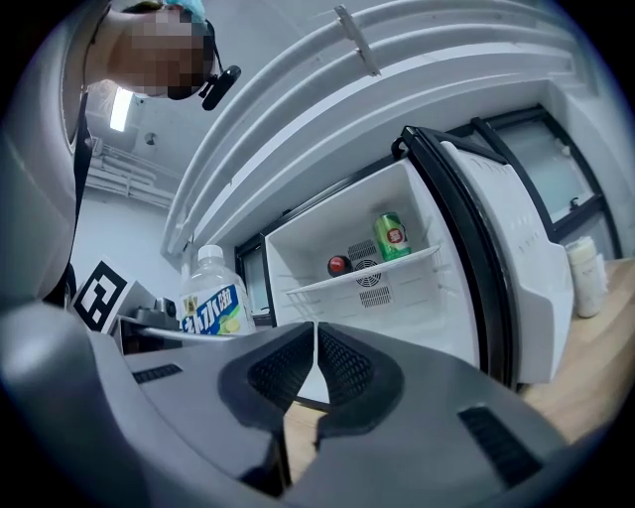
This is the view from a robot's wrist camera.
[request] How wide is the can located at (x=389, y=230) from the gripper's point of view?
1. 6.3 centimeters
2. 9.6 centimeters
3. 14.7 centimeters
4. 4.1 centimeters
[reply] 1
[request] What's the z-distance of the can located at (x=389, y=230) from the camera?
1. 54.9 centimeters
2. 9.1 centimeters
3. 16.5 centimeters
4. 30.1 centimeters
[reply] 4
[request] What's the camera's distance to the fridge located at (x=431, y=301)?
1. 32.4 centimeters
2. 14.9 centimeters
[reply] 1
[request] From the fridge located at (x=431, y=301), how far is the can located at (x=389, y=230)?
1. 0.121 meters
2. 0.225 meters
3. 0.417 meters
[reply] 2
